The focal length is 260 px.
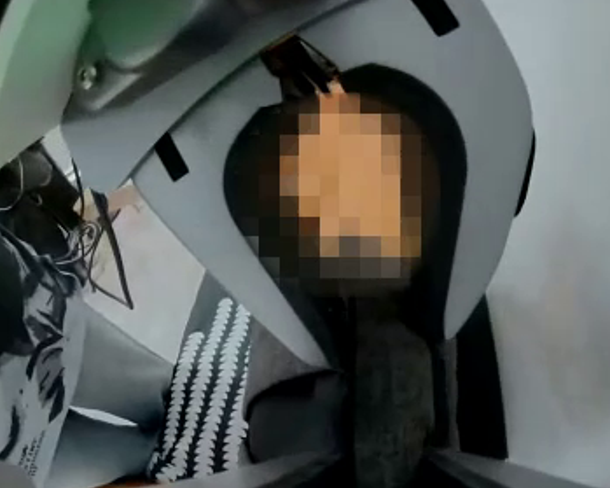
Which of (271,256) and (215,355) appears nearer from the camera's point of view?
(271,256)

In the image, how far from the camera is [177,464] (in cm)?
44.5

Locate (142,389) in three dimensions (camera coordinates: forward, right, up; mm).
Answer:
(526, -387, -297)

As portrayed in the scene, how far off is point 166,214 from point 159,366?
2.168ft

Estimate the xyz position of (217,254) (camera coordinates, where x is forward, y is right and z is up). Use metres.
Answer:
(0.092, -0.030, -0.003)

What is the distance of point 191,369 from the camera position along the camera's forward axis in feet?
1.991

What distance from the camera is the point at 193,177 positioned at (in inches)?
3.27

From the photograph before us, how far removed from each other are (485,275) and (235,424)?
56.3 cm

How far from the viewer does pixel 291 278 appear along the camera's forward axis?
9.6 centimetres

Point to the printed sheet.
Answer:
[35, 387]

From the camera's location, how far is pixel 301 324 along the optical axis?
0.317ft

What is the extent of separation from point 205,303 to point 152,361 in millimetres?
213

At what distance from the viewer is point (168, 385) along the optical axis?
596 mm

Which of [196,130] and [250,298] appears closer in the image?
[196,130]

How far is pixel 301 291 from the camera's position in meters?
0.096

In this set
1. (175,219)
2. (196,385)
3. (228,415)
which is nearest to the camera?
(175,219)

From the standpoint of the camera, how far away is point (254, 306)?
10.1 cm

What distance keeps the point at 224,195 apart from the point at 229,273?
0.028 metres

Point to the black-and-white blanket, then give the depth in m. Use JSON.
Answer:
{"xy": [212, 387], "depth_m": 0.550}
